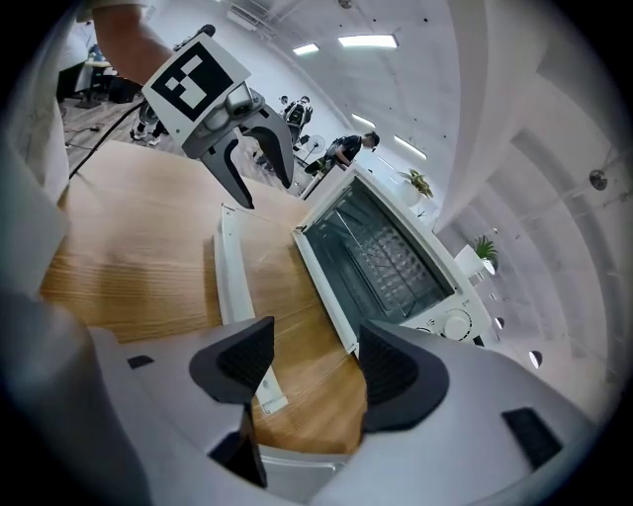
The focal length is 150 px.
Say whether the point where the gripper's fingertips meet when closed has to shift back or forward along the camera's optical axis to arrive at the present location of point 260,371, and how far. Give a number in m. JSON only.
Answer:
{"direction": "back", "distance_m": 0.036}

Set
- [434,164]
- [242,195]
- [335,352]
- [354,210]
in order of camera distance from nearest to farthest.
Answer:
1. [242,195]
2. [335,352]
3. [354,210]
4. [434,164]

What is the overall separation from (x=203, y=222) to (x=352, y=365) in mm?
420

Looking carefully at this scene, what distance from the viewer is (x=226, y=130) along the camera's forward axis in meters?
0.121

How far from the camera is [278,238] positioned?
383 millimetres

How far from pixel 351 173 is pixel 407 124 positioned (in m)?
4.915

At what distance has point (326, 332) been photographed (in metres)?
0.286

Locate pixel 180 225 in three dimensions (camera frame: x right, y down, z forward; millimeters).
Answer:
(-243, -40, 209)

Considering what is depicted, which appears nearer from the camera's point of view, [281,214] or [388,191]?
[388,191]

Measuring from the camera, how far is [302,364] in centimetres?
20.8

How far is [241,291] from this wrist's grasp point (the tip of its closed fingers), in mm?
120

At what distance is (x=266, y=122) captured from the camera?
13.7cm

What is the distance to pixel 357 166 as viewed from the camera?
315 mm

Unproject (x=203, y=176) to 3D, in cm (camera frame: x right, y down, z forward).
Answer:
(-30.4, -19.1, 31.7)

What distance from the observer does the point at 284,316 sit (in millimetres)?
249

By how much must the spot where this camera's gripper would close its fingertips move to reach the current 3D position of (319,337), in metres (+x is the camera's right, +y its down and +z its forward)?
(0.011, 0.122, 0.161)

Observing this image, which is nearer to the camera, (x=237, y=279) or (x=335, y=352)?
(x=237, y=279)

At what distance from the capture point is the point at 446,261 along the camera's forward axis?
19.1cm

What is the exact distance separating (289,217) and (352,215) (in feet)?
0.684

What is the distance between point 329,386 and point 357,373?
0.282 ft

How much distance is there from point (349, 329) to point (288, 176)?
0.309 meters

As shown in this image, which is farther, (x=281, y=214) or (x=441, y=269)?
(x=281, y=214)

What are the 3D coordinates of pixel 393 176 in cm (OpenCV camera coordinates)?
(236.7, -226.5, 415.1)

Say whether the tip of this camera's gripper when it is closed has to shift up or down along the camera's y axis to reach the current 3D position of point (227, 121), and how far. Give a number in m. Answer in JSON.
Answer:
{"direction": "up", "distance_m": 0.188}

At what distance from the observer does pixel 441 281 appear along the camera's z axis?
8.41 inches

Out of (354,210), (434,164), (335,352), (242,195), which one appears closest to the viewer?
(242,195)

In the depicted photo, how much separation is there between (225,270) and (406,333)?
0.689ft
